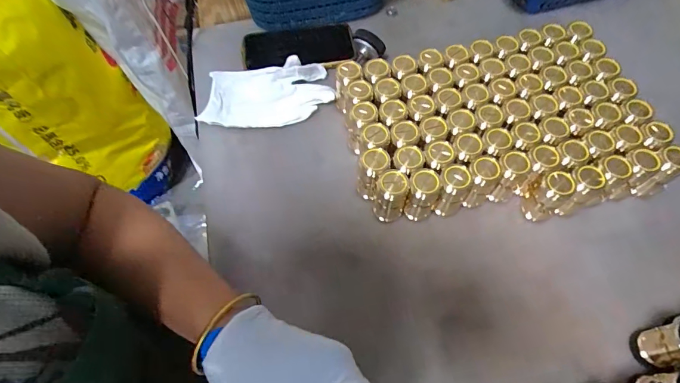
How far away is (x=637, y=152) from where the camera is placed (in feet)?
1.357

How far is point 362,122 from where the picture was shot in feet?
1.432

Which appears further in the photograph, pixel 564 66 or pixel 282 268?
pixel 564 66

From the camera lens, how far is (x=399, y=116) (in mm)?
439

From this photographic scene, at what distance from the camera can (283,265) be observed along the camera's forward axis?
41.8cm

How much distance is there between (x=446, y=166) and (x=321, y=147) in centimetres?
15.5

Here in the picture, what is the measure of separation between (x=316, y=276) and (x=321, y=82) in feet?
0.842

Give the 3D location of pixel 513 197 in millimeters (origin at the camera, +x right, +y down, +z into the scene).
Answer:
(195, 6, 454)

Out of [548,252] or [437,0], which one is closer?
[548,252]

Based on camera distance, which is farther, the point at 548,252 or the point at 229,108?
the point at 229,108

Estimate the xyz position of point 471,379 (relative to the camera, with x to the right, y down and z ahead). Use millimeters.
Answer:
(121, 173, 370)

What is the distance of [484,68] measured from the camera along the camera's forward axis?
1.567 ft

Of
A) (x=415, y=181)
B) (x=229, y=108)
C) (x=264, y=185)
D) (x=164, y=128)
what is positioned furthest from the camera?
(x=164, y=128)

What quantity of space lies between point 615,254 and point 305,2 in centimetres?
48.0

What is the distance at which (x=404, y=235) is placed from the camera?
17.19 inches

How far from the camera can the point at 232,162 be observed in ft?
1.581

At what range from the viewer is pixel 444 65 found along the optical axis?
47.7 centimetres

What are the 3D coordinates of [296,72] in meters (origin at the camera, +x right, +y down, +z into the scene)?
(-0.056, -0.153, 0.518)

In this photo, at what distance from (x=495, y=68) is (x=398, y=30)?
193 mm

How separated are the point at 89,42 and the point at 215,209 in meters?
0.567

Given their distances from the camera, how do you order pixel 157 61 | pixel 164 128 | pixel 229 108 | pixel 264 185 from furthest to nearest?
pixel 164 128
pixel 157 61
pixel 229 108
pixel 264 185

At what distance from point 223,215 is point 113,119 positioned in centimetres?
55.9

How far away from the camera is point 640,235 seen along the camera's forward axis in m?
0.418
